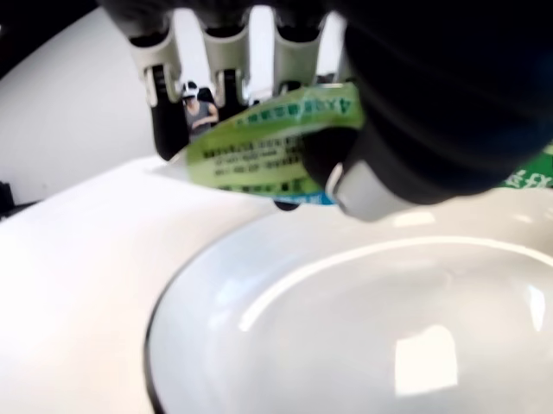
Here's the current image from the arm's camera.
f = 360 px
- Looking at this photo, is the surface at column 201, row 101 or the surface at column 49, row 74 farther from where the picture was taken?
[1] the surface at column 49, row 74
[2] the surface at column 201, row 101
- 1
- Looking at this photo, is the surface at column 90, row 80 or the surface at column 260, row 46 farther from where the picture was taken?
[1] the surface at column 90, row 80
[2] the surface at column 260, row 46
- 1
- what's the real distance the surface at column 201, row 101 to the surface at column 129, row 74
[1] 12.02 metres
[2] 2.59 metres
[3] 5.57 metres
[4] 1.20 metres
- 4
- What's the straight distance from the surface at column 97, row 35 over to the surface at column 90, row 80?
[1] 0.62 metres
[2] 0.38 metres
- 1
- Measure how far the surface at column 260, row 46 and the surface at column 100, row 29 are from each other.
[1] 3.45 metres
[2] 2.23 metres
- 2
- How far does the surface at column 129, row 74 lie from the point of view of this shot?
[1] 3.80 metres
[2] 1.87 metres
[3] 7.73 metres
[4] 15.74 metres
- 1
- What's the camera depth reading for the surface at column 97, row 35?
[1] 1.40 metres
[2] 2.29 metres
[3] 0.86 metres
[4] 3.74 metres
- 4
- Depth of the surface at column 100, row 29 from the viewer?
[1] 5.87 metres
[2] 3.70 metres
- 2
